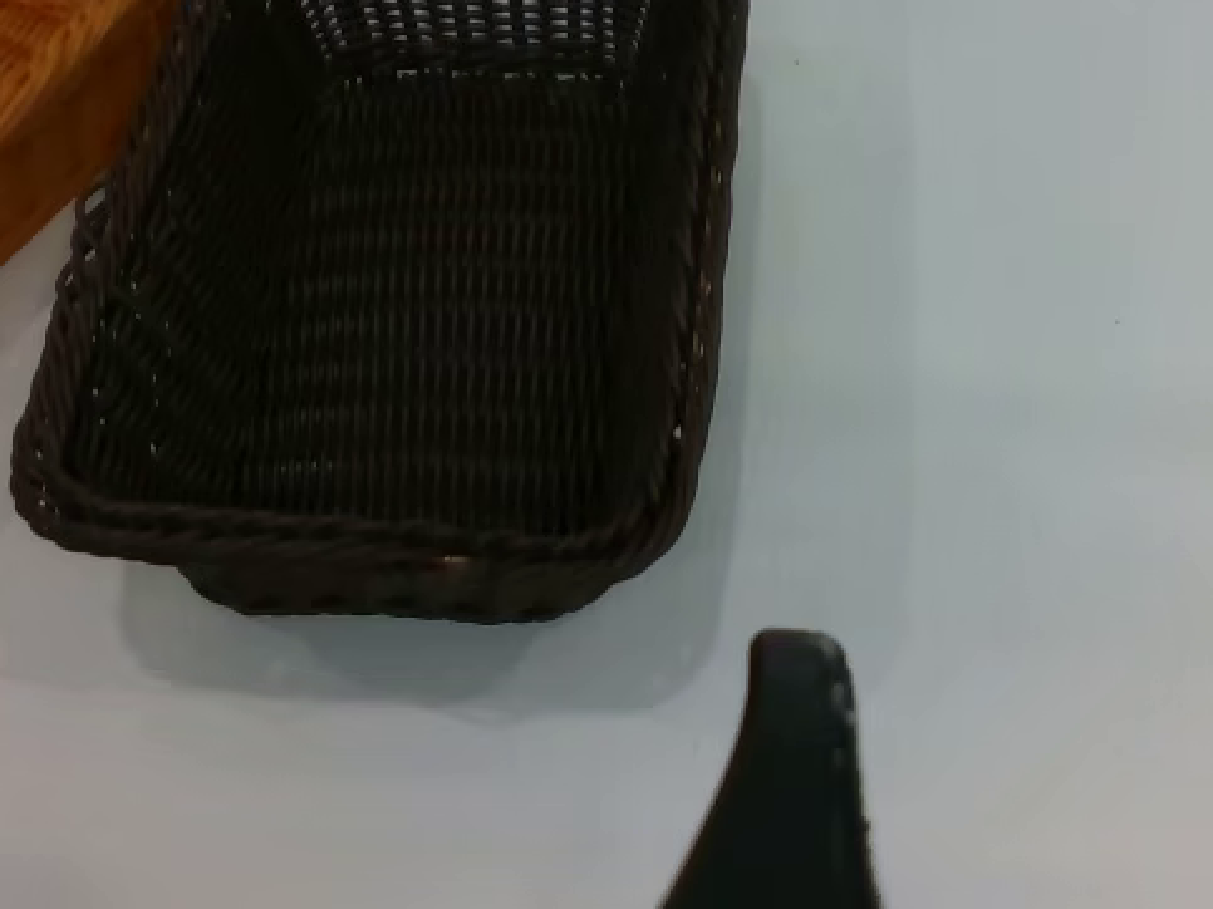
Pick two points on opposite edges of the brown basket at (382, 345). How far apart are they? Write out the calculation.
Physical size ~ 20.3 cm
Edge pixels: (111, 192), (720, 278)
Size in pixels = sqrt((720 - 111)**2 + (278 - 192)**2) = 615 px
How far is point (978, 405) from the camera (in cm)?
54.7
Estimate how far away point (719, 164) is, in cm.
49.7
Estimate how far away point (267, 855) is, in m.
0.470
